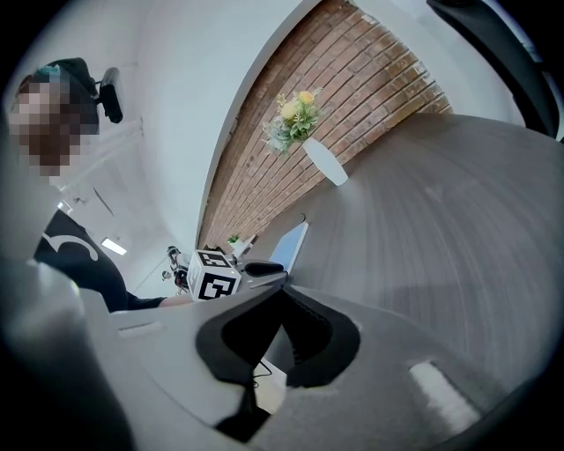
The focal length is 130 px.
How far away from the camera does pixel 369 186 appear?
0.983 ft

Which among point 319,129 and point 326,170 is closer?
point 326,170

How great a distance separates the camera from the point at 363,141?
0.53m

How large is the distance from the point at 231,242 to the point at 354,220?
136.3cm

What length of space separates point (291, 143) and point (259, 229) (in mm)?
1010

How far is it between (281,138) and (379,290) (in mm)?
485

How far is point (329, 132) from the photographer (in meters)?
0.58

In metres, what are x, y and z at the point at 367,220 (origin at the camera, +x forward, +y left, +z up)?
(0.225, -0.157, 0.002)

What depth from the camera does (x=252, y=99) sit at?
595 mm

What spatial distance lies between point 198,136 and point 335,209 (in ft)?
3.29

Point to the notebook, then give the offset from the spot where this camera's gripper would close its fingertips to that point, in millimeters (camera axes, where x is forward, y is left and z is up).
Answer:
[290,247], offset (304, -31, -25)

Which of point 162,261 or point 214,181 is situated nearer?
point 214,181

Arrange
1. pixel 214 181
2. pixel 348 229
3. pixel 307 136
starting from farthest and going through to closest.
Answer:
1. pixel 214 181
2. pixel 307 136
3. pixel 348 229

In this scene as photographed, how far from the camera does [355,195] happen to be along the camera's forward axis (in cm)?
32.5

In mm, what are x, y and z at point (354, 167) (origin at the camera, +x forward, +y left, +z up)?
(477, -289, 217)

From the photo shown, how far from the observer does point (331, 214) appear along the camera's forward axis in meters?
0.36

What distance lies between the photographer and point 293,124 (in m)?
0.38

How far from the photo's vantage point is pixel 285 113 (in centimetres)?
37.0
